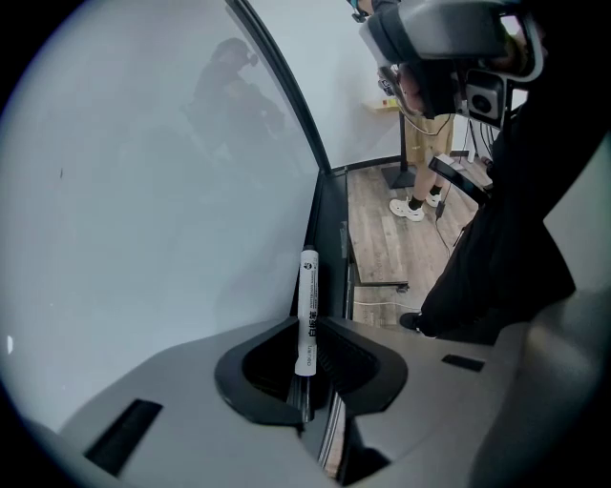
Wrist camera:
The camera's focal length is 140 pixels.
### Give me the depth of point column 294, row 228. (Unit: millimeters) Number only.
151

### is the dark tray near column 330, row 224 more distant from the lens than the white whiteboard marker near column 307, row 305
yes

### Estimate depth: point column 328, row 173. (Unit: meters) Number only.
0.248

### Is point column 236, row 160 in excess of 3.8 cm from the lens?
yes

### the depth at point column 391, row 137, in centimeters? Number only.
113.8

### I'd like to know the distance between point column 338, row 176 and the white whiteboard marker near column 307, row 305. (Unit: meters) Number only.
0.214

